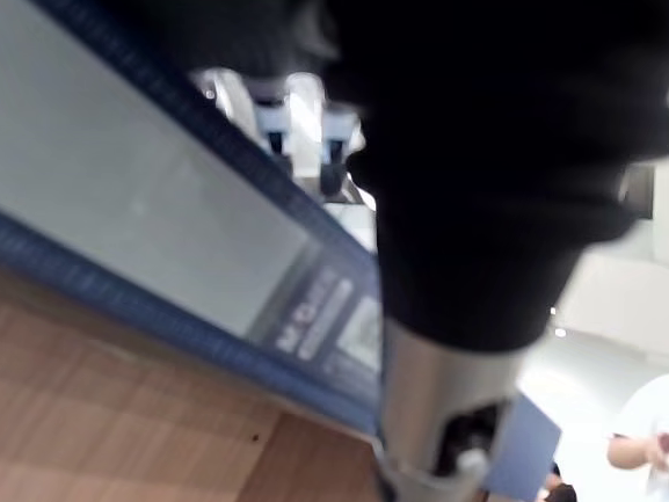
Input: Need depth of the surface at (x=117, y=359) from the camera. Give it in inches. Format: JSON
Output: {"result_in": 3.7}
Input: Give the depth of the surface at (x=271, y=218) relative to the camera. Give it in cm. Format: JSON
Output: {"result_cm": 6.2}
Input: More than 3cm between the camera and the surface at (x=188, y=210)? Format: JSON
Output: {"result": true}
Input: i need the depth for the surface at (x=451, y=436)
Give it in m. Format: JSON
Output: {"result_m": 0.064}
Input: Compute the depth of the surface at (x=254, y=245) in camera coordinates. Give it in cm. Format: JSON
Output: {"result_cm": 6.1}
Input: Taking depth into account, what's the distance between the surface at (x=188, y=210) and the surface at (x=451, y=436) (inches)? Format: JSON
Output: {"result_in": 2.7}
